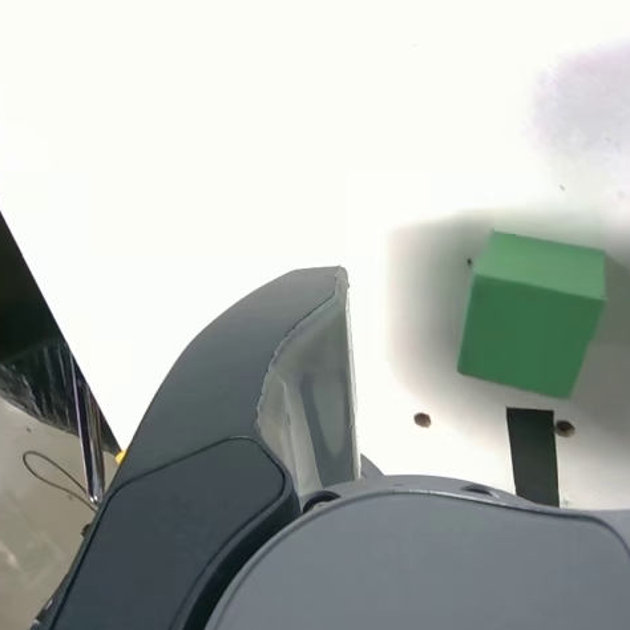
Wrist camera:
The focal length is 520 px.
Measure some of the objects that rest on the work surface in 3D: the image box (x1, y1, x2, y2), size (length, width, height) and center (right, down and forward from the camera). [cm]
green cube: [459, 233, 606, 397], [3.9, 3.9, 4.1], [7.6, -0.3, 17.9] cm

